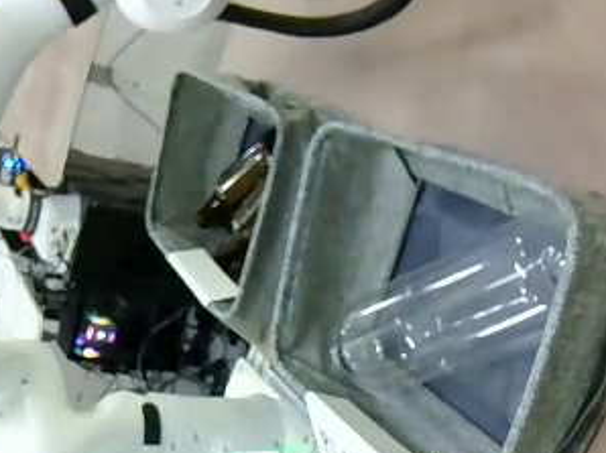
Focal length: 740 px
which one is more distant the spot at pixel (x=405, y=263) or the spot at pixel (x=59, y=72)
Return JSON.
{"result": "spot at pixel (x=59, y=72)"}
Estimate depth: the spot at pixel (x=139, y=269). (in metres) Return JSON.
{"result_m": 2.240}
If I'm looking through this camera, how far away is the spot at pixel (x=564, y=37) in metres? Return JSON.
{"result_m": 0.552}
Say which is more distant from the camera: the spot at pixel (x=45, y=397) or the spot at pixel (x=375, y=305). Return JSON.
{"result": "spot at pixel (x=45, y=397)"}
